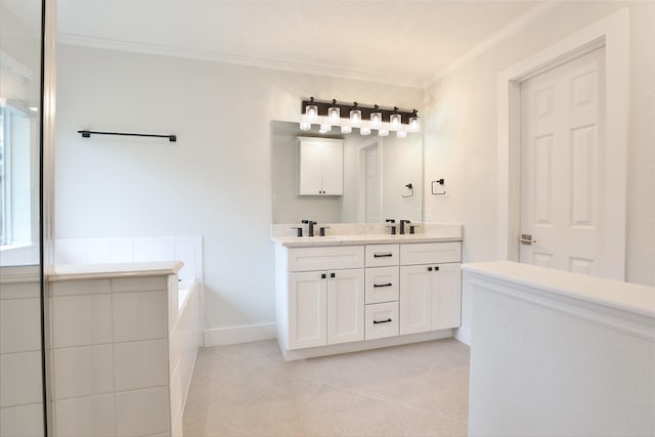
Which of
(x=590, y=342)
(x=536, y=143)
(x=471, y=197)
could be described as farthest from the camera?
(x=471, y=197)

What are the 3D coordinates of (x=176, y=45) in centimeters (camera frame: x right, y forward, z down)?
(-120, 238, -137)

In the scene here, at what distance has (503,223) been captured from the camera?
7.20 ft

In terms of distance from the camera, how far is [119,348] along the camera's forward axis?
39.6 inches

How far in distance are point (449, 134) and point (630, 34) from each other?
52.0 inches

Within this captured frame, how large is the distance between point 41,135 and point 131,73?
1818 millimetres

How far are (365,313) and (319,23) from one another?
7.10 feet

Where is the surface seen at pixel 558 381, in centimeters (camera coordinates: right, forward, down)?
(56, 73, 40)

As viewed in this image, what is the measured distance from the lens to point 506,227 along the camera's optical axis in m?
2.17

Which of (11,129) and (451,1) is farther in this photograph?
(451,1)

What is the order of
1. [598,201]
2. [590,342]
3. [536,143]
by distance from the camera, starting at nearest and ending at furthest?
1. [590,342]
2. [598,201]
3. [536,143]

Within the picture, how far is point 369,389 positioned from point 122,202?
2.29 metres

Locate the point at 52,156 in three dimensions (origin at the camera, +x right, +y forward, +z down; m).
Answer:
(-0.89, 0.97, -0.20)

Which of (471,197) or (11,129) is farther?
(471,197)

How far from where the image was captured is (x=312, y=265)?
2234 millimetres

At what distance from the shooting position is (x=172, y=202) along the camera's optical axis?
247 centimetres

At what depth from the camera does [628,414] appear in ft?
1.97

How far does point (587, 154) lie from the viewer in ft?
5.73

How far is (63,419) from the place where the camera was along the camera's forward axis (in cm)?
96

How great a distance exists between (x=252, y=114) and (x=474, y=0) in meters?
1.80

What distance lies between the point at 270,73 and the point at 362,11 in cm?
100

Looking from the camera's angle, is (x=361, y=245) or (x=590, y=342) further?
(x=361, y=245)

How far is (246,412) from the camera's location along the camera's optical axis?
5.51 feet
